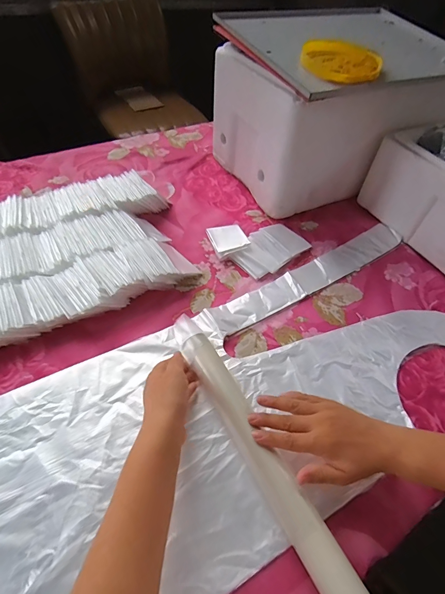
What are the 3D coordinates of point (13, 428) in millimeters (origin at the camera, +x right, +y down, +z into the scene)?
(-255, 160, 405)

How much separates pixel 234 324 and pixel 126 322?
165mm

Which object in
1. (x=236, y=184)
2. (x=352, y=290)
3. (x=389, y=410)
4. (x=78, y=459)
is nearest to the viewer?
(x=78, y=459)

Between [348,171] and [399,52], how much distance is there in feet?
0.786

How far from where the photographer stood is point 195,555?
339mm

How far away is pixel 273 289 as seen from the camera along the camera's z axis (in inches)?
22.31

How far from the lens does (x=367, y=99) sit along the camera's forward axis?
53.6 centimetres

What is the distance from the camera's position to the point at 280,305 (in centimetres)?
54.9

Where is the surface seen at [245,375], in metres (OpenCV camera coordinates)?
(0.032, 0.110, 0.468)

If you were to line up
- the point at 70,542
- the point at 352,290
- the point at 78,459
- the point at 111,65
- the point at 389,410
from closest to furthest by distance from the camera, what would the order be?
1. the point at 70,542
2. the point at 78,459
3. the point at 389,410
4. the point at 352,290
5. the point at 111,65

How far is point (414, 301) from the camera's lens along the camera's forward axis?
0.570 m

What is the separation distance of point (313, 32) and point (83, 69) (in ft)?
3.301

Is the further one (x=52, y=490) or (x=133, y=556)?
(x=52, y=490)

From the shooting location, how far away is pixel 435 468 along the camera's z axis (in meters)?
0.329

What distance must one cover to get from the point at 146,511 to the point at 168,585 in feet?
0.379

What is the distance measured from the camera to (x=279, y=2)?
1.611 m

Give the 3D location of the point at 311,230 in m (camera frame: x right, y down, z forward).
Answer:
(0.178, -0.134, 0.667)

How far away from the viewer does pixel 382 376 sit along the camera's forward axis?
47.5 cm

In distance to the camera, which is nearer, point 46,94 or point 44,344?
point 44,344

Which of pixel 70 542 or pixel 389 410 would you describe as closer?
pixel 70 542

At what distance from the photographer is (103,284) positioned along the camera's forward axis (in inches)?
19.71

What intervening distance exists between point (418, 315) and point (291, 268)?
0.721 feet

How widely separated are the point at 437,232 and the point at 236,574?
0.591 metres
